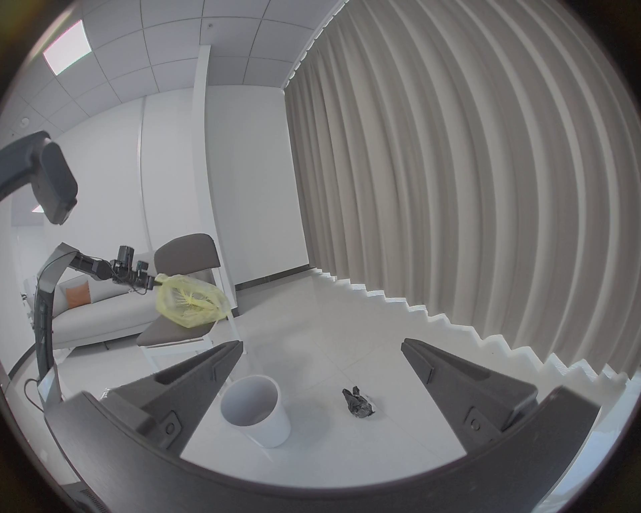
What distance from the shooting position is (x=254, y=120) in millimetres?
1966

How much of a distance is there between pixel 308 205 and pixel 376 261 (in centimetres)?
122.4

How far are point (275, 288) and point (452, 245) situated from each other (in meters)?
1.871

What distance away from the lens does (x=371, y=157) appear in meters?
1.147

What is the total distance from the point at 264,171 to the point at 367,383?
2.497 m

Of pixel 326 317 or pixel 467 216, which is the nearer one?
pixel 467 216

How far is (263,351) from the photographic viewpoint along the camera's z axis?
39.72 inches

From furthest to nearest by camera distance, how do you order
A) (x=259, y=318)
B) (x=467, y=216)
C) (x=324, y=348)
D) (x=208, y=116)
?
1. (x=208, y=116)
2. (x=259, y=318)
3. (x=324, y=348)
4. (x=467, y=216)

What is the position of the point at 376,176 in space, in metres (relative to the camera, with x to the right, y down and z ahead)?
(0.413, -0.593, 1.173)

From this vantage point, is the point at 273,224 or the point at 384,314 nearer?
the point at 384,314

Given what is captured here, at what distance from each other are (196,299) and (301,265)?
1975 millimetres

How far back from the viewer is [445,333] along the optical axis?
2.789ft

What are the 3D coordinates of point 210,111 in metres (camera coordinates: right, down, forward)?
(-1.489, -1.968, 1.655)

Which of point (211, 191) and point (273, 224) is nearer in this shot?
point (211, 191)

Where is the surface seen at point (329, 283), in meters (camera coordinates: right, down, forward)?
(0.100, 0.308, 1.998)

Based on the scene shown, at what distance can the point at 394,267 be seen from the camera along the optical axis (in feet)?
4.236

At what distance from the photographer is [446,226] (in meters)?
0.849

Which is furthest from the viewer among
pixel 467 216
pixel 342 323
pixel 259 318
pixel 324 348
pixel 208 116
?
pixel 208 116

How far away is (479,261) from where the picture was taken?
0.718 metres

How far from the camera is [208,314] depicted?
1.956 ft

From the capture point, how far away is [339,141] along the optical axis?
56.79 inches

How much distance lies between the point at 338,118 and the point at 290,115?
1.188m

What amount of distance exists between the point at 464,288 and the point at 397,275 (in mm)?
546
